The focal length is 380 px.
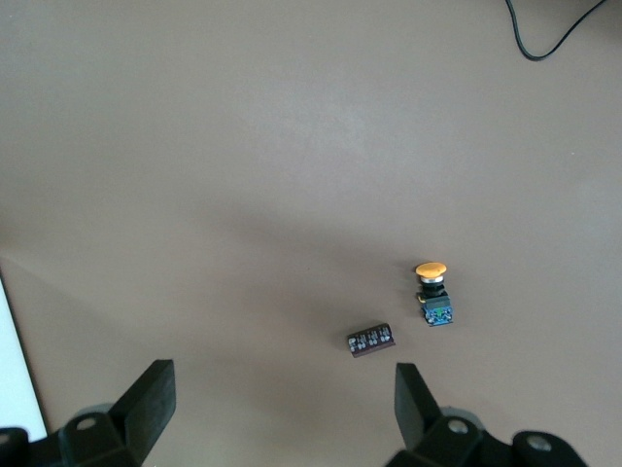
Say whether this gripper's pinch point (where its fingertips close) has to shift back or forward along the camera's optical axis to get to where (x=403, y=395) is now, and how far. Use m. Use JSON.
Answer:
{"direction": "back", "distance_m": 0.029}

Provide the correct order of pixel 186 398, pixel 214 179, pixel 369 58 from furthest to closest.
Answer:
1. pixel 186 398
2. pixel 214 179
3. pixel 369 58

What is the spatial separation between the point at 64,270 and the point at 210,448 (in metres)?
0.349

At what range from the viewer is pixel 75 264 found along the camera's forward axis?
1.804 feet

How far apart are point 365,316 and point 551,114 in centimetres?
36.1

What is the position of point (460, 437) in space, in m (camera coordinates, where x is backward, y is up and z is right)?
(-0.101, -0.055, 0.040)

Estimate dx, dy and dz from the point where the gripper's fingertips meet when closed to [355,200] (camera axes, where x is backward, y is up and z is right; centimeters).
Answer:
(-34.7, 10.6, 6.8)

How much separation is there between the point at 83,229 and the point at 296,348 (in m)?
0.356

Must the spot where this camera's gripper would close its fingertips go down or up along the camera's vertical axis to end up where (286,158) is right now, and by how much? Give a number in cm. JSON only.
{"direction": "up", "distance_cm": 16.3}

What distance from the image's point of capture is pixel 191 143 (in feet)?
1.684

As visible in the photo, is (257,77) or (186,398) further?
(186,398)

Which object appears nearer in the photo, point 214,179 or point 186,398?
point 214,179

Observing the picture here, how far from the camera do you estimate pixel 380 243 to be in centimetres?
51.7

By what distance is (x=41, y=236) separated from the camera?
547 millimetres

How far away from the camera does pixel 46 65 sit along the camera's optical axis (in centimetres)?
51.0

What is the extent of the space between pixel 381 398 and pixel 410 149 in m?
0.358

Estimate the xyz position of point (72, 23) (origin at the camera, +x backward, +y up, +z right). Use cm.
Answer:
(-49.9, 28.3, -32.3)

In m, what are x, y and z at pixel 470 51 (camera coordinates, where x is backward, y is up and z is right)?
(-0.474, 0.234, 0.200)

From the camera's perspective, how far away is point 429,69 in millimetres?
480

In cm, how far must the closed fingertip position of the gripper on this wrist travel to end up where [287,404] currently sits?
44.4

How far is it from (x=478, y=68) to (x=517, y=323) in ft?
1.138

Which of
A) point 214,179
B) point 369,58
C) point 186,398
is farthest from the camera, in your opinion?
point 186,398

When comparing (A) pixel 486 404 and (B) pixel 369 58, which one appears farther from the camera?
(A) pixel 486 404

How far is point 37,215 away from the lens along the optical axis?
542mm

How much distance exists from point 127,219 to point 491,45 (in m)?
0.540

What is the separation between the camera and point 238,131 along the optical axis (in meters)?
0.507

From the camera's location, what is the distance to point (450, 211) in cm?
50.5
